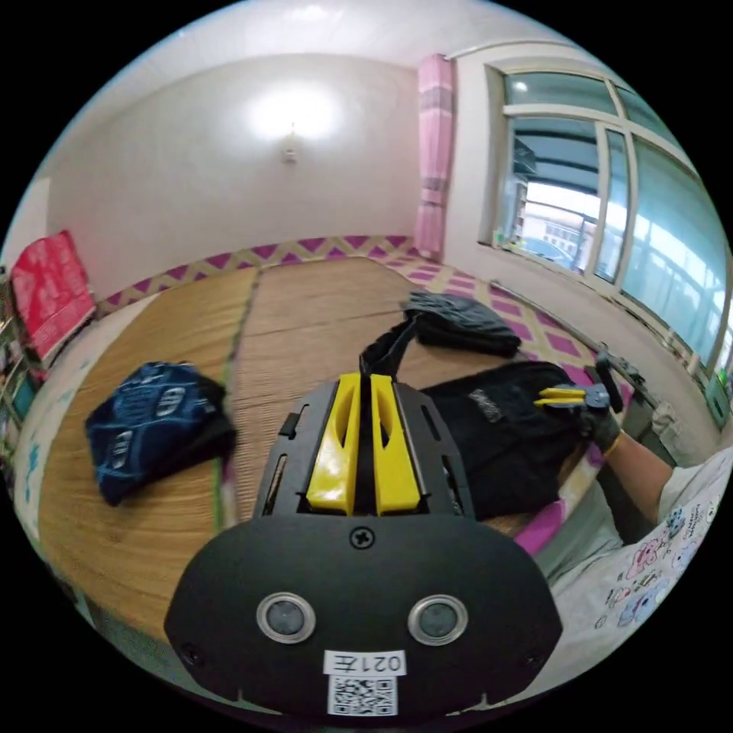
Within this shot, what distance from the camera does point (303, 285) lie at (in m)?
1.124

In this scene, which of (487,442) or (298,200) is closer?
(487,442)

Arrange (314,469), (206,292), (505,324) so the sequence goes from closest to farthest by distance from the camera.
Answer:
(314,469), (505,324), (206,292)

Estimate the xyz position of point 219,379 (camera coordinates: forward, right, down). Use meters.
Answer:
(0.507, -0.417, 0.022)

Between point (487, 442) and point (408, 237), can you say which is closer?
point (487, 442)

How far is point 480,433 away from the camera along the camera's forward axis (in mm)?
393

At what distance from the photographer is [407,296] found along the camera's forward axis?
1.008 metres

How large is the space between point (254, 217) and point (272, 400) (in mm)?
1770

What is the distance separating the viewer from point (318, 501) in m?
0.060

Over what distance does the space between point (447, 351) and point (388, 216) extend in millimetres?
1801

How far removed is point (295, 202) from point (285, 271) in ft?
2.228

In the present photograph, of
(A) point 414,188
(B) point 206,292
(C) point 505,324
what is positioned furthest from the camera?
(A) point 414,188

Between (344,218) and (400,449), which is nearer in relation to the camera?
(400,449)

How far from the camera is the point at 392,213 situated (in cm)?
173.2

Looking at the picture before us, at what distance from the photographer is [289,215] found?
1.467 meters

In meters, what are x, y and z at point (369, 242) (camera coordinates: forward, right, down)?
(1.870, -0.010, -1.243)

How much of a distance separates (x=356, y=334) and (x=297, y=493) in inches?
26.31

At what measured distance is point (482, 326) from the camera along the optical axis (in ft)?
2.081

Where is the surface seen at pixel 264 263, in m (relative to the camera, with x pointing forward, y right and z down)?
(1.630, -0.940, -0.946)

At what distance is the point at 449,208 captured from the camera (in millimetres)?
1496

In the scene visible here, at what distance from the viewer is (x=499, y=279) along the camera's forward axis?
4.304 feet

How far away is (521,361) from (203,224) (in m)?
2.287

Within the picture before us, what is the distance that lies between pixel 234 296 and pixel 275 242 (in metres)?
0.895
